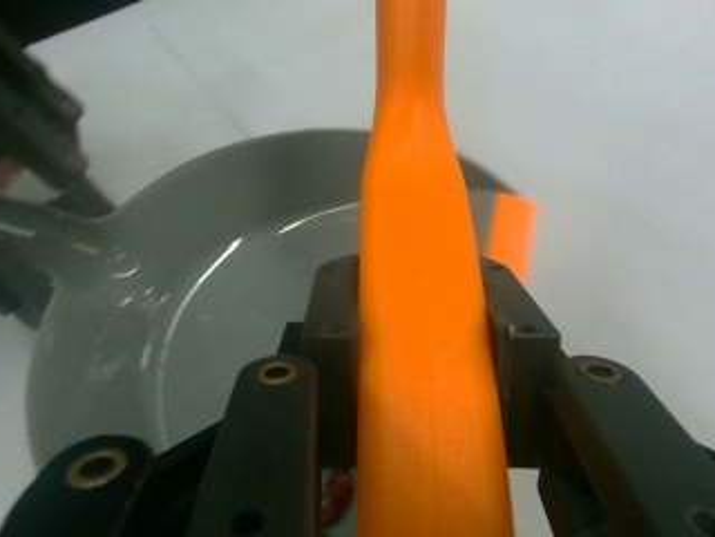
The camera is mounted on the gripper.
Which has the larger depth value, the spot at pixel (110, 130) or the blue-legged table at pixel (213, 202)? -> no blue-legged table in view
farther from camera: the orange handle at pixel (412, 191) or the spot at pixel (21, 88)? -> spot at pixel (21, 88)
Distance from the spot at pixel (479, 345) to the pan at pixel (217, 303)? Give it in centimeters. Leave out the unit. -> 14.5
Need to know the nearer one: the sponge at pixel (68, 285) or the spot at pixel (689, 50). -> not visible
